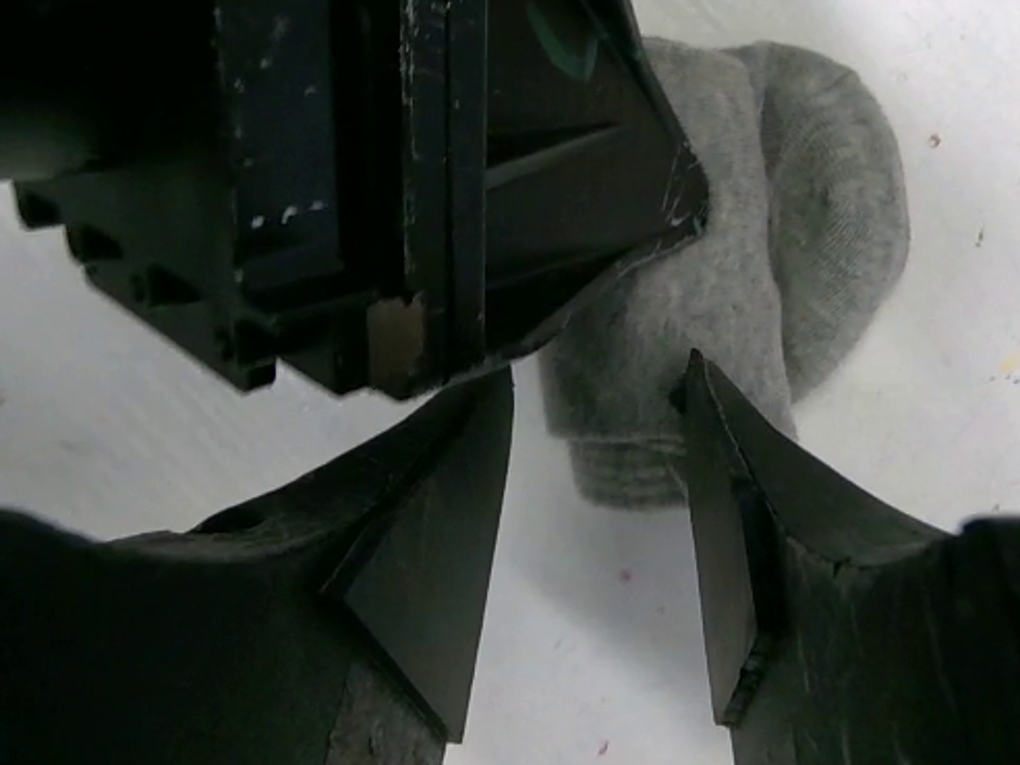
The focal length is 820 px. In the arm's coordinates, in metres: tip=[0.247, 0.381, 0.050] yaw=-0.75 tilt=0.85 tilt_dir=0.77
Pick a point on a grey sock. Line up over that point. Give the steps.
Grey sock: pixel (795, 266)
Spot straight below the gripper: (595, 378)
Gap right in the image ≈ 0.043 m
Gap up in the image ≈ 0.020 m
Image right, in the arm's axes = (cos(yaw), sin(yaw)) = (cos(-0.75), sin(-0.75)) = (0.732, -0.682)
Image up, in the arm's axes = (-sin(yaw), cos(yaw)) = (0.682, 0.732)
Move = gap right · image right + gap up · image up = 0.043 · (0.732, -0.682) + 0.020 · (0.682, 0.732) = (0.045, -0.015) m
New position = tip + move = (0.247, 0.381) + (0.045, -0.015) = (0.292, 0.366) m
Length of the move = √(0.045² + (-0.015)²) = 0.047 m
Lined up to begin with (within 0.02 m)? 0.047 ≥ 0.02, so no
